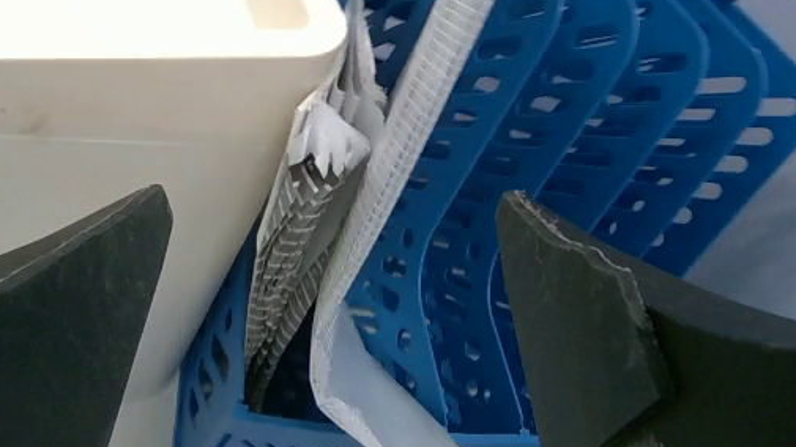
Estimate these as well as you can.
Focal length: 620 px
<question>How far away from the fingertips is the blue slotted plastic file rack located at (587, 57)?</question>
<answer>Something like 0.253m.</answer>
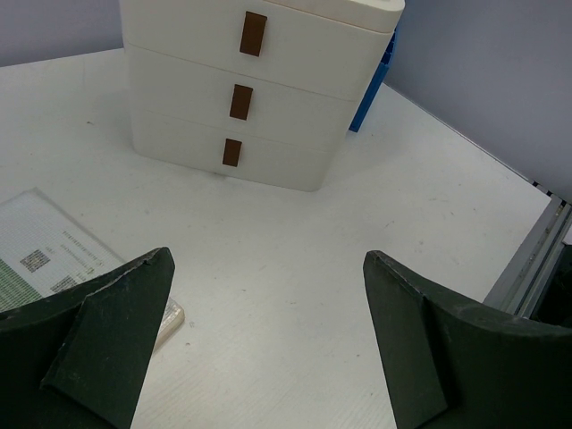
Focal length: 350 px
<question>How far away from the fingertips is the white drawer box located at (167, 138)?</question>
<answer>Something like 0.347m.</answer>
